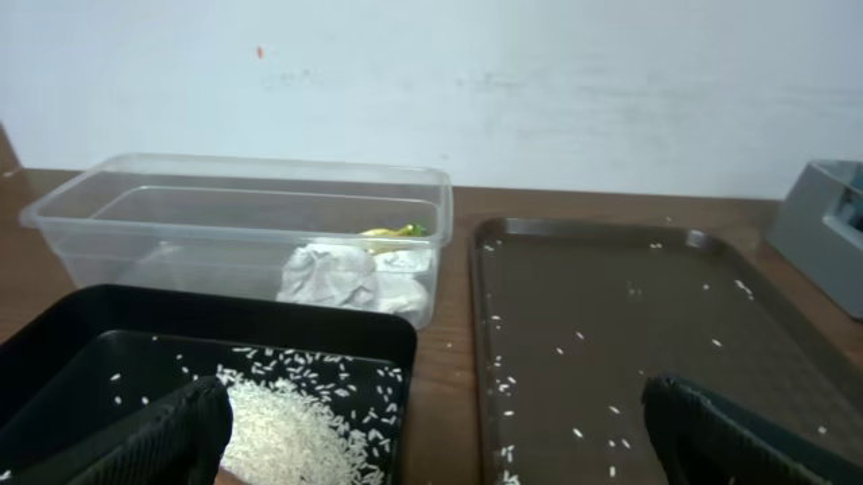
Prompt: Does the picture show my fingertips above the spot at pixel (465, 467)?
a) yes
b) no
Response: a

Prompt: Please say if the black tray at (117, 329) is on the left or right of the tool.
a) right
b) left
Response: b

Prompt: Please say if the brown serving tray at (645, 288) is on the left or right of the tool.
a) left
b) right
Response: b

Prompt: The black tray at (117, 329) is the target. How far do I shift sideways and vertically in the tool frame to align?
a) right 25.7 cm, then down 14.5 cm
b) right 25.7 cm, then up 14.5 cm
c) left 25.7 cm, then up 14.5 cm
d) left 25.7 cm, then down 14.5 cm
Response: d

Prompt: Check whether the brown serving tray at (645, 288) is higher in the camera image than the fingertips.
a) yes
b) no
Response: a

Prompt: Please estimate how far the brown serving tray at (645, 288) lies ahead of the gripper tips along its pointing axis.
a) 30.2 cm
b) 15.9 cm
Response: a

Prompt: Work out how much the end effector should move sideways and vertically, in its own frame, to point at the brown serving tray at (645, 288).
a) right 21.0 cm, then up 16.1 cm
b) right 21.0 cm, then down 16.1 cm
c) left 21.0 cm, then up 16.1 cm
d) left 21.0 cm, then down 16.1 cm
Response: b

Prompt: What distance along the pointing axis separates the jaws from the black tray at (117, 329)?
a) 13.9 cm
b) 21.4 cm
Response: b

